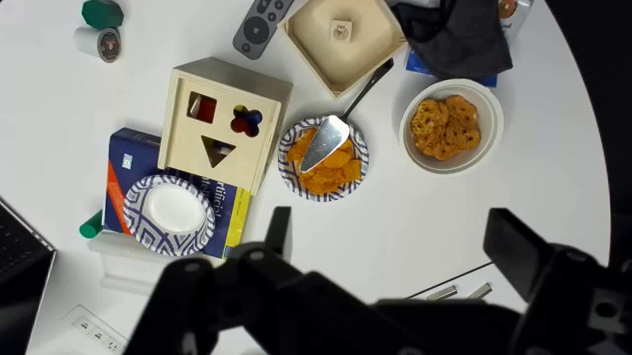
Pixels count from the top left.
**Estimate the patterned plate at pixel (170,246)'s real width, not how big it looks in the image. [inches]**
about 6.0 inches

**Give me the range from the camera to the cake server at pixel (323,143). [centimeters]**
about 58.0 centimeters

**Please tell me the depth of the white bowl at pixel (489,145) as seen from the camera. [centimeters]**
about 55.6 centimeters

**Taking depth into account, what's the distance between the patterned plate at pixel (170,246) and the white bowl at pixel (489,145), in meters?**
about 0.556 meters

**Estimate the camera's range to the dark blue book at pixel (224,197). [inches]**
about 24.1 inches

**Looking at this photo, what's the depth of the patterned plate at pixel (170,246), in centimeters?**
about 63.8 centimeters

